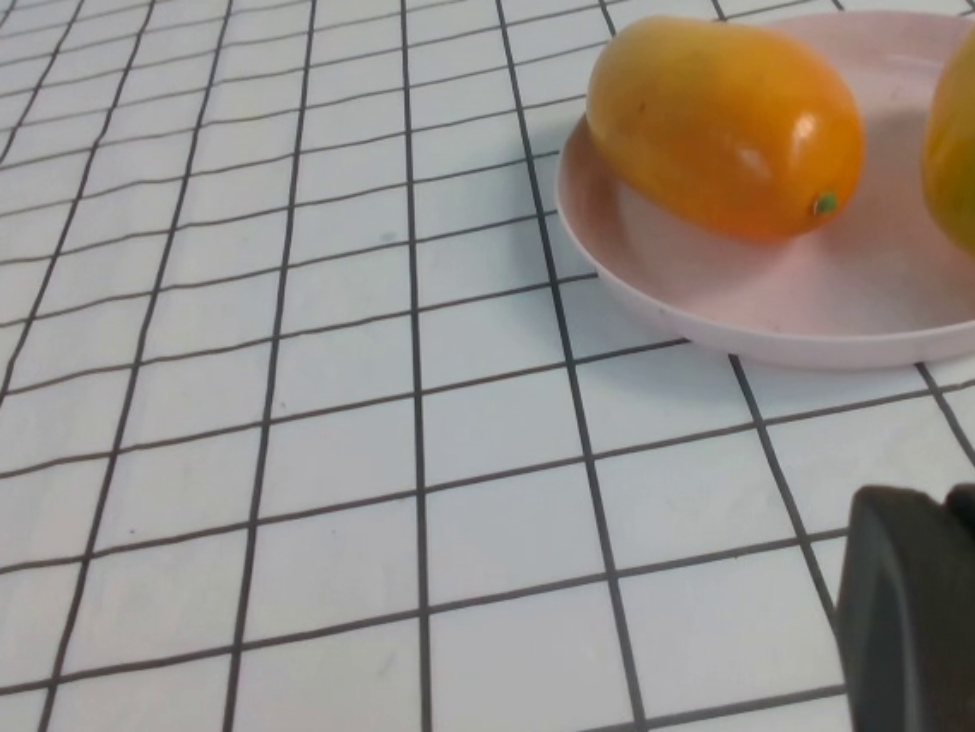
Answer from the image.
Can I get the width of the orange fruit, in m? -> about 0.063 m
how far is it the pink plate at pixel (795,306) to the orange fruit at pixel (725,124)
Answer in m. -> about 0.057 m
